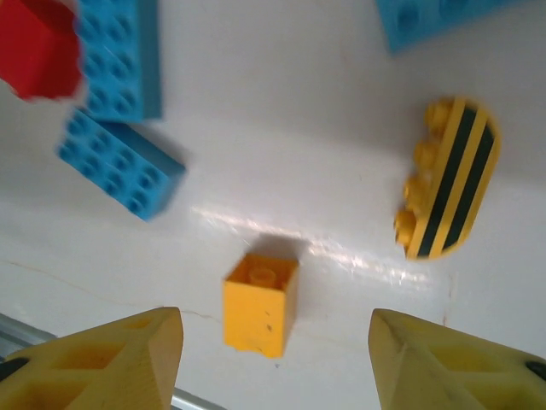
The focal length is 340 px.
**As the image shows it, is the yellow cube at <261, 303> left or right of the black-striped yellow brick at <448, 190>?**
left

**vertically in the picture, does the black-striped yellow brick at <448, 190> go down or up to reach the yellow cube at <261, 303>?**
down

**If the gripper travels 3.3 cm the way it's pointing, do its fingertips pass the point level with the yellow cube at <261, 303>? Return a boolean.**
false

